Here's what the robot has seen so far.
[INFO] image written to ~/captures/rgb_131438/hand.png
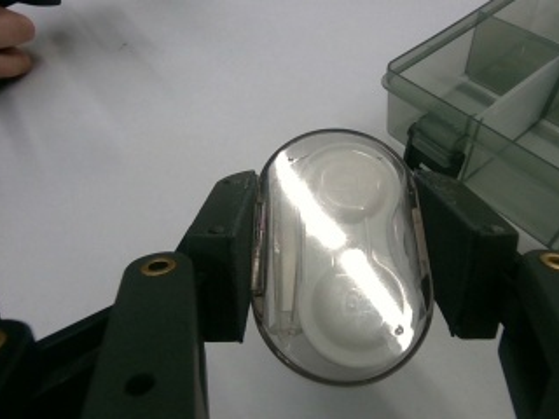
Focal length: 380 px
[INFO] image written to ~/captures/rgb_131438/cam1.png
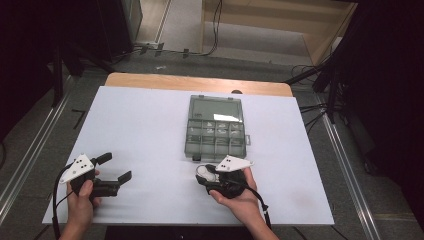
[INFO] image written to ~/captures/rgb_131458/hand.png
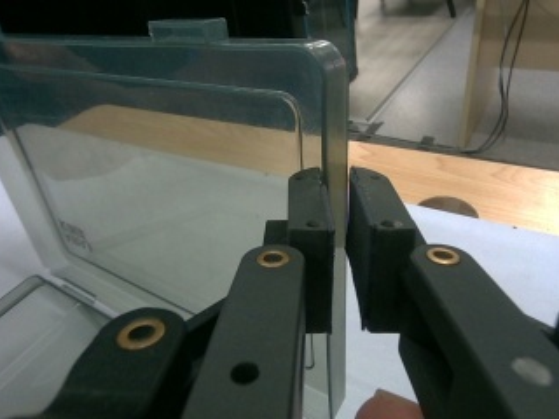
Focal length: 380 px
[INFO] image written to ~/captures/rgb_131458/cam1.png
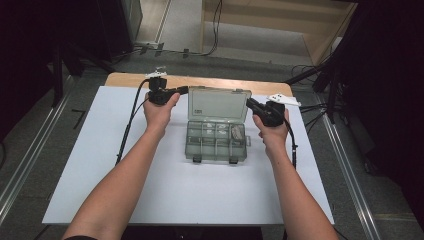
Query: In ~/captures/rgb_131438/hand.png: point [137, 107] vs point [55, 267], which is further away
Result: Point [137, 107]
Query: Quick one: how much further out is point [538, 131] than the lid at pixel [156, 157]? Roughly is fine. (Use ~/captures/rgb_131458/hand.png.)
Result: 1311 millimetres
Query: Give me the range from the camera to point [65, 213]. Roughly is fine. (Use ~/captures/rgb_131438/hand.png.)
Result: 211 millimetres
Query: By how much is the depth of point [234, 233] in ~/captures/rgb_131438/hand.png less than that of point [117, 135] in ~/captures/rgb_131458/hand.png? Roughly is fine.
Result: 79 millimetres
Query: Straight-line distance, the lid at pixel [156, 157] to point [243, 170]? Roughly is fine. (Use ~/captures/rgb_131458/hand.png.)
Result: 45 millimetres
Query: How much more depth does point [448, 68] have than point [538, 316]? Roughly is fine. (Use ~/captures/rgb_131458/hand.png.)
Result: 1855 millimetres
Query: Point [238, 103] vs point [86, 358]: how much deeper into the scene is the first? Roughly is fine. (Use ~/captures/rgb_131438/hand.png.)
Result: 168 millimetres
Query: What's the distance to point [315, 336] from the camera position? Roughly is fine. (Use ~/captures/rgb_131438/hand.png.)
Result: 81 millimetres
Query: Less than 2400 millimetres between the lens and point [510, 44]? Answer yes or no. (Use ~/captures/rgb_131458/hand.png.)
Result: Yes
